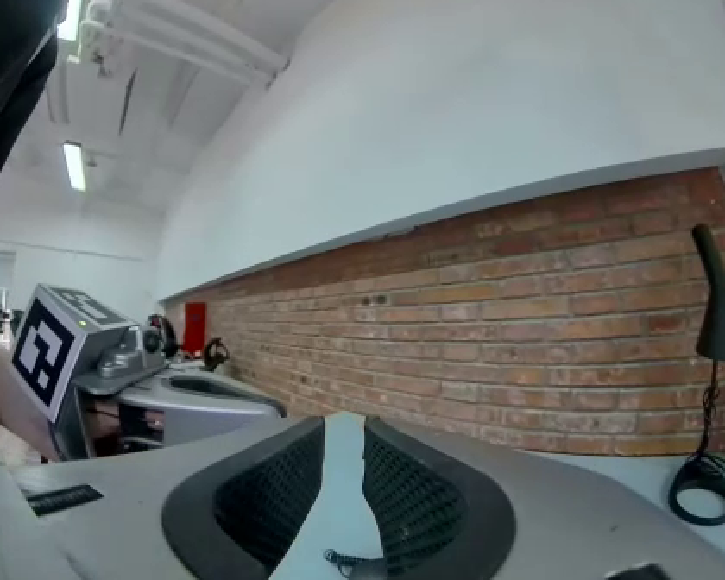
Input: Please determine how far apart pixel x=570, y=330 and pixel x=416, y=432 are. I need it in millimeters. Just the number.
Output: 666
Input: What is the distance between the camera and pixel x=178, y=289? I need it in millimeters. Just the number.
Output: 2422
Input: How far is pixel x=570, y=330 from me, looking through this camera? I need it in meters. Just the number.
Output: 0.545
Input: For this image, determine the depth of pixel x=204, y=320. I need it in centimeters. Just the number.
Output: 213.3
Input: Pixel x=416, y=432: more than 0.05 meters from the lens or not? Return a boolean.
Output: True
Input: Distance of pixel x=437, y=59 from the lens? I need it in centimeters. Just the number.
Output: 64.9
